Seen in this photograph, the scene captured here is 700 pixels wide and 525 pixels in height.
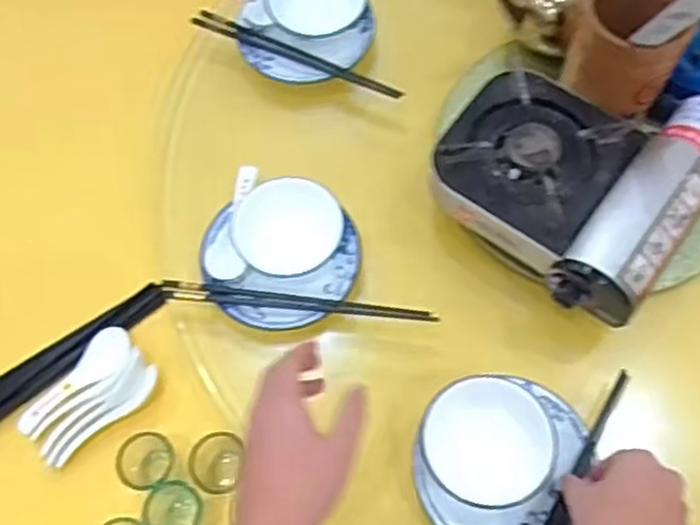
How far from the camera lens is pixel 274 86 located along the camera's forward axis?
90.7 cm

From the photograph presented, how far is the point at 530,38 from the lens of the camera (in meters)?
0.859

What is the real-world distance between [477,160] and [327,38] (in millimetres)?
251

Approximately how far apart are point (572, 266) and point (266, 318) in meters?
0.299

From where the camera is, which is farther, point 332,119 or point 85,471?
point 332,119

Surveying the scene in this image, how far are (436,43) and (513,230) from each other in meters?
0.289

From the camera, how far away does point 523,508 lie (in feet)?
2.172

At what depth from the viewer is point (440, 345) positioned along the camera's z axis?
737mm

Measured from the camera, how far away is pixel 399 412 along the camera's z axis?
0.741m

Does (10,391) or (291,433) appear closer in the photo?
(291,433)

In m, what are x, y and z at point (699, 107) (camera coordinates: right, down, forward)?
(0.347, -0.155, 0.749)

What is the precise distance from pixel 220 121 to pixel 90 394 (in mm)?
351

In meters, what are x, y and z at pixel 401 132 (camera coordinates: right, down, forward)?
(0.060, -0.153, 0.873)

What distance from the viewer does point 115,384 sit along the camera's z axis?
74.0 centimetres

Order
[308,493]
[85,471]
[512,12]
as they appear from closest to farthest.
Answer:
[308,493] < [85,471] < [512,12]

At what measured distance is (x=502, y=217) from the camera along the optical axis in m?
0.724

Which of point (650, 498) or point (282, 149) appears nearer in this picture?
point (650, 498)

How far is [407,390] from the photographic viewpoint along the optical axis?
2.429ft

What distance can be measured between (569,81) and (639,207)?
0.572 ft

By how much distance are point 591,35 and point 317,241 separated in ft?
1.088

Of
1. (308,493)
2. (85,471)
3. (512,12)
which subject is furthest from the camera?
(512,12)

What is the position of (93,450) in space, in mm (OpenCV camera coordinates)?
(-253, 185, 727)

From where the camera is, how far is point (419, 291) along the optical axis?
0.797 meters
